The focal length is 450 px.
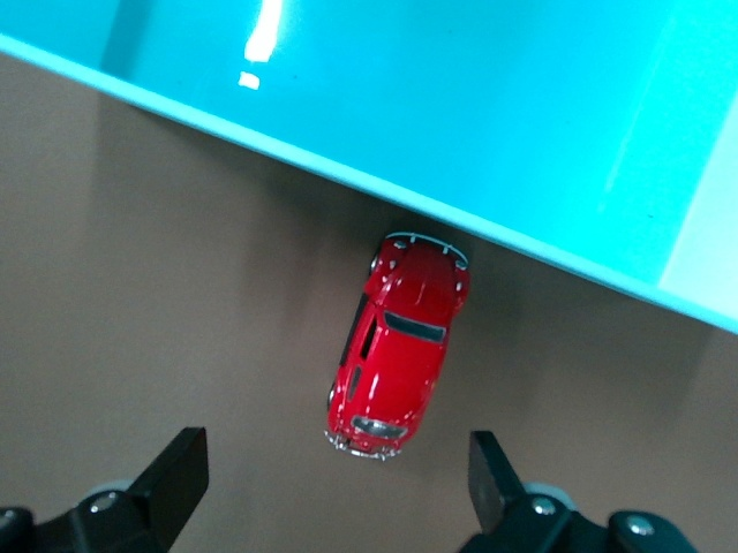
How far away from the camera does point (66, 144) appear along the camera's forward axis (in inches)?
7.96

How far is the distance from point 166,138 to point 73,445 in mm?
157

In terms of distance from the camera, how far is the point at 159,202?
211 mm

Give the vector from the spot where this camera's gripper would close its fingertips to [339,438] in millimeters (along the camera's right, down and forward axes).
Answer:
(-5, 21, 60)

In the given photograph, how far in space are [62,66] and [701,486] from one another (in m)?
0.370

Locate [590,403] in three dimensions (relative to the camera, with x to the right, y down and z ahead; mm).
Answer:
(126, 72, 255)

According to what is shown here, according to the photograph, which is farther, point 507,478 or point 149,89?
point 149,89

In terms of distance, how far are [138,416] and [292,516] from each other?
0.096 meters

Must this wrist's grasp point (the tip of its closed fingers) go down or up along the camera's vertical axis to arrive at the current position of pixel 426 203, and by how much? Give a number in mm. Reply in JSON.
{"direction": "up", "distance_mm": 81}

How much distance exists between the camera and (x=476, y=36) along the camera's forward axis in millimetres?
223

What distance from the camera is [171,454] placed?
0.129m

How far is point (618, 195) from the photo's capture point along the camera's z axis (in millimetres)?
242

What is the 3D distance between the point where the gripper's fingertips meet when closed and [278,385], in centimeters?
7.6

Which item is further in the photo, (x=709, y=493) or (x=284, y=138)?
(x=709, y=493)

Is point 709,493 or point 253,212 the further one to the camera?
point 709,493

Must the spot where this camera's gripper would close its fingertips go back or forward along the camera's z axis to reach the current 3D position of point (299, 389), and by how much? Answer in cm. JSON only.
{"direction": "forward", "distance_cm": 6.8}

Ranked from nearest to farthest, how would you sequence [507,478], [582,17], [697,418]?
[507,478]
[582,17]
[697,418]

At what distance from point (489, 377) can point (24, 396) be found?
234mm

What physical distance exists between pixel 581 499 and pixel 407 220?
0.640 feet

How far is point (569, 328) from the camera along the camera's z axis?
24.7 centimetres

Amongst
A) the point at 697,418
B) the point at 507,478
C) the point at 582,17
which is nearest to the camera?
the point at 507,478

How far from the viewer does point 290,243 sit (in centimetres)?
22.2

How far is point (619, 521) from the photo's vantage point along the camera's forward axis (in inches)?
3.84

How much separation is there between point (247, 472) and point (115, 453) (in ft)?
0.216

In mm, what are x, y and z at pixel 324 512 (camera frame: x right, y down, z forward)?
(-26, 127, 241)

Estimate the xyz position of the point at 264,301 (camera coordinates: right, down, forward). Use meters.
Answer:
(-0.054, 0.012, 0.224)

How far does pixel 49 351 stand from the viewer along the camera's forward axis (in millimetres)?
212
